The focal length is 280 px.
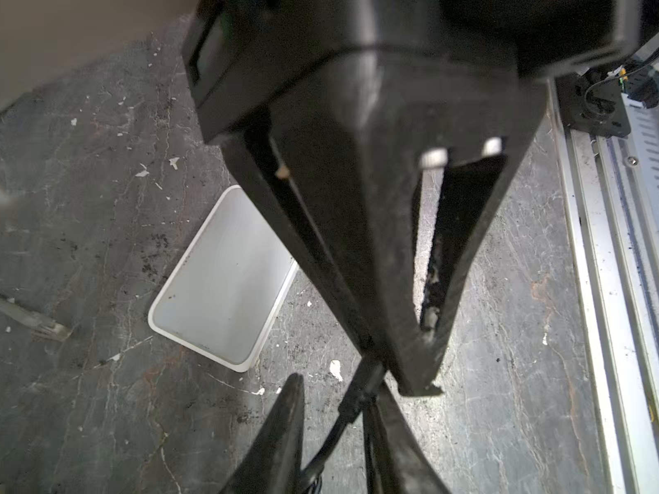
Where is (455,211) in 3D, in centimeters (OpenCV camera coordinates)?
(3.5, -0.9, 7.6)

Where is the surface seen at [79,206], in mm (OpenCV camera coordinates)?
(-187, -29, 209)

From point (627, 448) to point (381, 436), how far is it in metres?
0.254

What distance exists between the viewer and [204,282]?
199 millimetres

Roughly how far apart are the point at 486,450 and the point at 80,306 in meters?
0.285

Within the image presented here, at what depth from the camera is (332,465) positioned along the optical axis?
0.177 metres

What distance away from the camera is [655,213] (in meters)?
0.264

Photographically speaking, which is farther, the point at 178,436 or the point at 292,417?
the point at 178,436

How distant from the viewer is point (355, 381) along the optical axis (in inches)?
3.18

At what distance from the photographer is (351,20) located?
0.108ft

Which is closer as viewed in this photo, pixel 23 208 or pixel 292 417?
pixel 292 417

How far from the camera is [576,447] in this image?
0.196m

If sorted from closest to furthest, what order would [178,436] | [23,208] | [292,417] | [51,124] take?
1. [292,417]
2. [178,436]
3. [23,208]
4. [51,124]

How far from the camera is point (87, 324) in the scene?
186mm

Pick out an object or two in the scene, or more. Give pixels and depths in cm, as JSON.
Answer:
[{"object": "black plug", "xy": [360, 381], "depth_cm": 8.0}, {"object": "white switch box", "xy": [221, 290], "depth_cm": 20.0}]

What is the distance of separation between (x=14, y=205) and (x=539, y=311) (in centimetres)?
40.7

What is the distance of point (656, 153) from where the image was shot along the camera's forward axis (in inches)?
11.45

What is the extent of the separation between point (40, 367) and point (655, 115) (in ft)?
2.012
